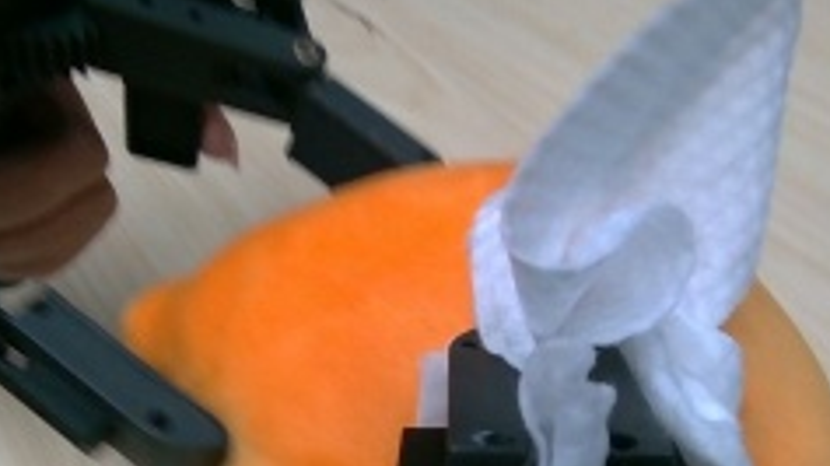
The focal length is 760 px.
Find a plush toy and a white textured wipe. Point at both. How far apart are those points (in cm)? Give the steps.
Plush toy: pixel (295, 334), depth ≈ 11.5 cm
White textured wipe: pixel (618, 229), depth ≈ 9.5 cm
Offset in the image plane ≈ 4.6 cm
Depth offset = 11.5 - 9.5 = 2.0 cm
Straight-line distance = sqrt(offset in the image plane^2 + depth offset^2) = sqrt(4.6^2 + 2.0^2) = 5.0 cm
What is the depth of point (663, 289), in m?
0.097
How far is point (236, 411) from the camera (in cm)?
11.3
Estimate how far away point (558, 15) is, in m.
0.382
